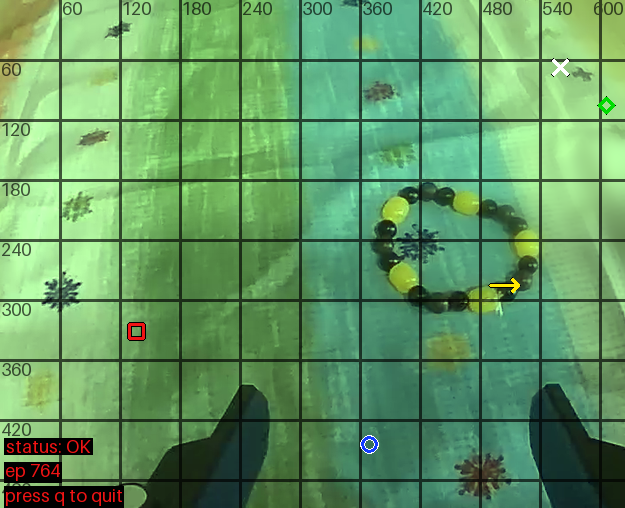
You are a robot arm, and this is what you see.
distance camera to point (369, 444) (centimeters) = 21.1
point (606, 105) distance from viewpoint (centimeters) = 30.3
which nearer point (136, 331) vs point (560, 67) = point (136, 331)
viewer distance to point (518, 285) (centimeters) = 23.9
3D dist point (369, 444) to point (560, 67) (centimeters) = 28.1
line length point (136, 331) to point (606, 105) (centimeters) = 31.1
